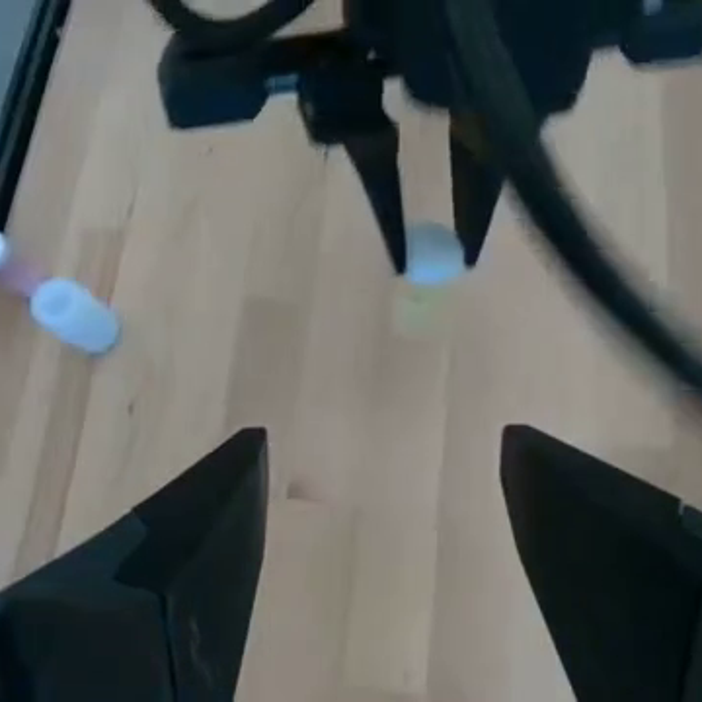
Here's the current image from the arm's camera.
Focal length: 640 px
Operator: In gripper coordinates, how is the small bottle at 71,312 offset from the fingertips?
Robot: 16.9 cm left, then 5.7 cm down, then 27.0 cm forward
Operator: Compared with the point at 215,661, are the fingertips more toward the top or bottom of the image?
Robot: Top
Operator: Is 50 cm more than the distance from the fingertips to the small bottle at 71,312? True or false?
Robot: True
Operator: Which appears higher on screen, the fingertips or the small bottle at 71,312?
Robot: The small bottle at 71,312
